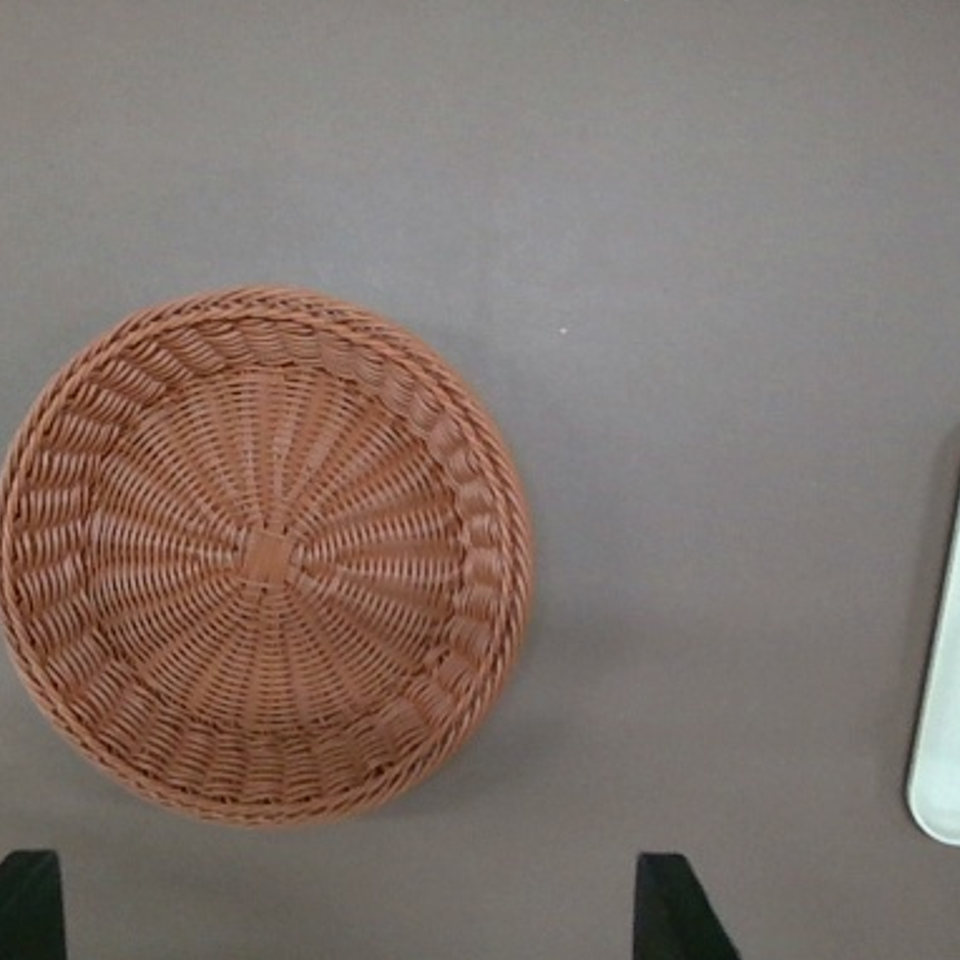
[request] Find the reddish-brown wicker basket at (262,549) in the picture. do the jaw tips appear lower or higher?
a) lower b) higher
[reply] a
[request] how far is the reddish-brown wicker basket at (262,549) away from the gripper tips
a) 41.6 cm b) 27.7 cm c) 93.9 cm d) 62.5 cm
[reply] a
